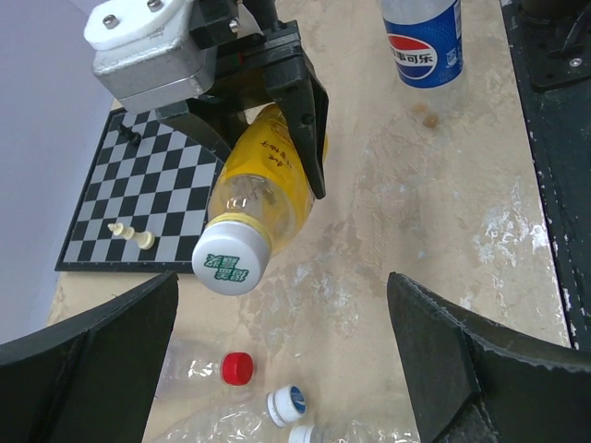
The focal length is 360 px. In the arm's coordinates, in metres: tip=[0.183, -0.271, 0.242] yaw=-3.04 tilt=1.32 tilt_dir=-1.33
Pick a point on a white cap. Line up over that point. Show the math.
White cap: at (231, 253)
Where the gripper would land: (407, 344)
Gap right in the picture ≈ -0.014 m
Gap up in the picture ≈ 0.010 m
Picture right, in the arm's axes = (cos(yaw), sin(yaw)) = (cos(-3.04), sin(-3.04)) = (-0.995, -0.101)
Picture up, in the arm's axes = (-sin(yaw), cos(yaw)) = (0.101, -0.995)
Move = gap right × picture right + gap up × picture up = -0.014 × (-0.995, -0.101) + 0.010 × (0.101, -0.995) = (0.015, -0.009) m
Target = tip + move = (0.183, -0.271) + (0.015, -0.009) = (0.198, -0.280) m
Length of the move = √(0.015² + (-0.009)²) = 0.017 m
Already lined up (within 0.02 m)? 0.017 < 0.02, so yes
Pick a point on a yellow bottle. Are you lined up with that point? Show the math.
Yellow bottle: at (261, 200)
Where the gripper would land: (407, 344)
Gap right in the picture ≈ -0.014 m
Gap up in the picture ≈ 0.045 m
Picture right, in the arm's axes = (cos(yaw), sin(yaw)) = (cos(-3.04), sin(-3.04)) = (-0.995, -0.101)
Picture up, in the arm's axes = (-sin(yaw), cos(yaw)) = (0.101, -0.995)
Move = gap right × picture right + gap up × picture up = -0.014 × (-0.995, -0.101) + 0.045 × (0.101, -0.995) = (0.018, -0.043) m
Target = tip + move = (0.183, -0.271) + (0.018, -0.043) = (0.201, -0.314) m
Length of the move = √(0.018² + (-0.043)²) = 0.047 m
Lined up (within 0.02 m)? 0.047 ≥ 0.02, so no
